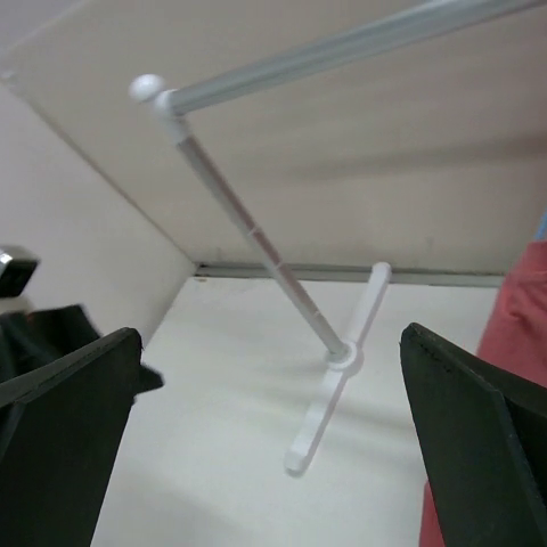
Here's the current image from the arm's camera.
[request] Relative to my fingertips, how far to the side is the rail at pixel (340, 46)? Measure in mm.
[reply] right by 43 millimetres
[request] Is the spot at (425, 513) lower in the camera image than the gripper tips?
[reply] yes
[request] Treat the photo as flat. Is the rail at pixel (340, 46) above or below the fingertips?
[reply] above
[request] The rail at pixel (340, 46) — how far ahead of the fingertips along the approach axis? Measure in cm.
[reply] 22.4 centimetres
